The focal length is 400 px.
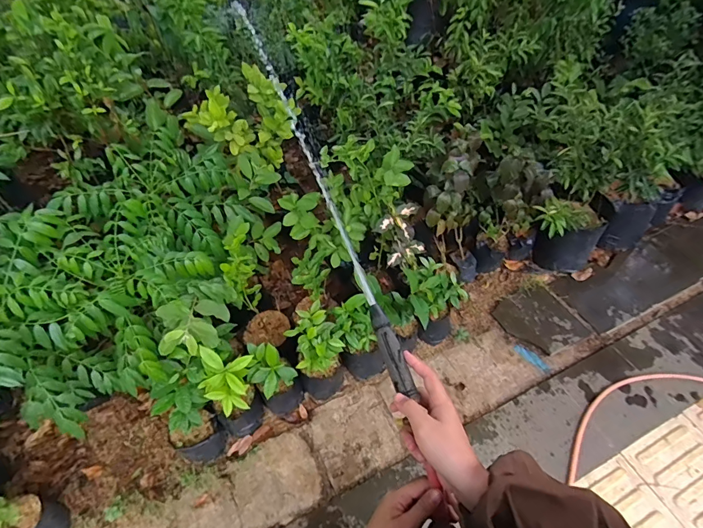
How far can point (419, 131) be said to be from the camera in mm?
1713

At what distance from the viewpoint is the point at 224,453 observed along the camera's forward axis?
1452 mm

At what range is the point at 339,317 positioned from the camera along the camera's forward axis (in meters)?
1.45

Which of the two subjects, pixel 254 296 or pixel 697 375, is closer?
pixel 254 296

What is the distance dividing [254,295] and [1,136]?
117.3 cm

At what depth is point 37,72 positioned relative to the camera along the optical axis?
142.7 centimetres

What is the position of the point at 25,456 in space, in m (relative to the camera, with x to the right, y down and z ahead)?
(-1.206, 0.714, 1.470)

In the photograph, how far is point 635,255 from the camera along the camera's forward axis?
91.11 inches

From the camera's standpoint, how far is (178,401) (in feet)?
4.12

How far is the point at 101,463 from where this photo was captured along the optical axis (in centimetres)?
145.8

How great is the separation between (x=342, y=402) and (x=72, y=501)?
985 mm

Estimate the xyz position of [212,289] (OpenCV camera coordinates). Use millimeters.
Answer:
(-445, 82, 1272)

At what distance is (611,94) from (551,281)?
1.18m

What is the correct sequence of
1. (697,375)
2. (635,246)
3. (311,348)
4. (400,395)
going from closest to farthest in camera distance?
(400,395) < (311,348) < (697,375) < (635,246)

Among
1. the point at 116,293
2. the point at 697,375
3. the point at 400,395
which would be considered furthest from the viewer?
the point at 697,375

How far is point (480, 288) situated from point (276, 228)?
1.03 meters

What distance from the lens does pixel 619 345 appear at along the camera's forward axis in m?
1.80

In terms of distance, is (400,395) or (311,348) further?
(311,348)

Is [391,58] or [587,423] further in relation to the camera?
[391,58]

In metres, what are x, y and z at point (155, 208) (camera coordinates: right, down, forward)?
(-0.707, -0.199, 1.431)

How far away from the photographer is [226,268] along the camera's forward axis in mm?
1380

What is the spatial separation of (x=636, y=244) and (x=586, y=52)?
1.12 metres

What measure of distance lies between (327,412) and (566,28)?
2.17m
